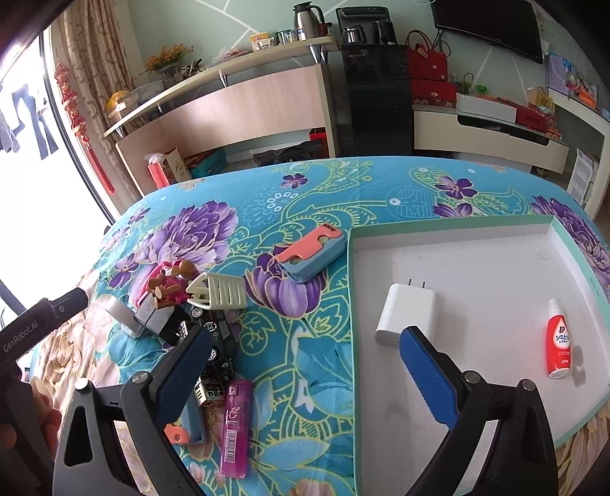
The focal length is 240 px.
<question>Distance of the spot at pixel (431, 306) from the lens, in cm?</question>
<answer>Looks like 15 cm.</answer>
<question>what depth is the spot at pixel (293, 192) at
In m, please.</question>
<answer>It's about 0.33 m away.</answer>
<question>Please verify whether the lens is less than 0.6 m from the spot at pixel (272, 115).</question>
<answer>no</answer>
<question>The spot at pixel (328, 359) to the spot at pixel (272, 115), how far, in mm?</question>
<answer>~1437 mm</answer>
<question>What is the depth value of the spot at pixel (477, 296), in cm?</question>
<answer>Roughly 17 cm from the viewpoint.</answer>
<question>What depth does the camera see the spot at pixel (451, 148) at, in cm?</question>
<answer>101 cm or so.</answer>
